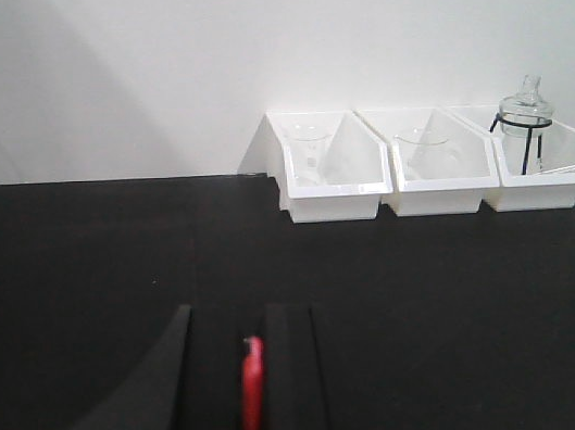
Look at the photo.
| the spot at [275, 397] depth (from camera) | 8.7 centimeters. |
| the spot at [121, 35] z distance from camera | 83.4 centimeters. |
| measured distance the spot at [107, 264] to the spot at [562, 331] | 53.9 centimeters. |
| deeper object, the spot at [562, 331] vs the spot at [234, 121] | The spot at [234, 121]. |
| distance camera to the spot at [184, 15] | 83.9 centimeters. |
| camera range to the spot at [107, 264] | 68.9 centimeters. |
